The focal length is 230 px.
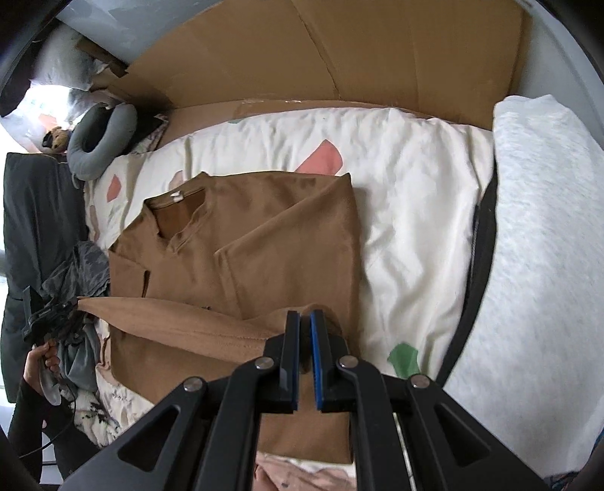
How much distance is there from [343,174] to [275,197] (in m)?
0.083

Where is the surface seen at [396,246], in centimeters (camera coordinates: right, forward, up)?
(9.2, 21.4, 0.5)

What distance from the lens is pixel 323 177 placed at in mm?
251

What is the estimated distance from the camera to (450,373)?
135 mm

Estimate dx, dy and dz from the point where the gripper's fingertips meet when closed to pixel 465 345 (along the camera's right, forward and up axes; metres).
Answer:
(0.122, 0.003, -0.034)

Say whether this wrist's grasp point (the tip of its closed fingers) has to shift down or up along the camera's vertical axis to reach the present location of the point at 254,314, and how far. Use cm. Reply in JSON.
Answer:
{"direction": "down", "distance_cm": 3.6}

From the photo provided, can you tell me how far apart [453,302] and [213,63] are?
19.00 inches

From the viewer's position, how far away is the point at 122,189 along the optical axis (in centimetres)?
42.5

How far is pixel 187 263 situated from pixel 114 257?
27.1 centimetres

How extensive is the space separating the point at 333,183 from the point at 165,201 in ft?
0.993

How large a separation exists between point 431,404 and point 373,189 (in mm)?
216

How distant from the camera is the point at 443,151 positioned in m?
0.198

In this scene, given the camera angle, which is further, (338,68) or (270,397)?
(338,68)

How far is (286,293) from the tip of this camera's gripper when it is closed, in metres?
0.123

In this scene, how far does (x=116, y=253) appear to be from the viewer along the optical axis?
0.398 meters

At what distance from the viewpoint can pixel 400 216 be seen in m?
0.215

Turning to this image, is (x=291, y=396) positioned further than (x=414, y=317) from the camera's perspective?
No

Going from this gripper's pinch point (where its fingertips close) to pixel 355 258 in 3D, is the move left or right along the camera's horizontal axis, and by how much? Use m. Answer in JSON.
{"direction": "right", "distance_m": 0.052}

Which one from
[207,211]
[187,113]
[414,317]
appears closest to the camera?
[414,317]

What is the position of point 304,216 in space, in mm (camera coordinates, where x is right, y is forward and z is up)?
(2, 245, 38)

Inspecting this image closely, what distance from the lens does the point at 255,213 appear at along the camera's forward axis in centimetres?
27.6

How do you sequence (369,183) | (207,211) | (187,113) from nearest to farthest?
(369,183)
(207,211)
(187,113)

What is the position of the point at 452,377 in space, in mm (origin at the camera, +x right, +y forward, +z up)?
(115, 130, -96)

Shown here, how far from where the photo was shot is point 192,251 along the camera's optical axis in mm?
304

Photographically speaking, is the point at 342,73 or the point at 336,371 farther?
the point at 342,73

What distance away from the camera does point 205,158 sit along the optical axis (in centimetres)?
34.7

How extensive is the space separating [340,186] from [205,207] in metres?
0.196
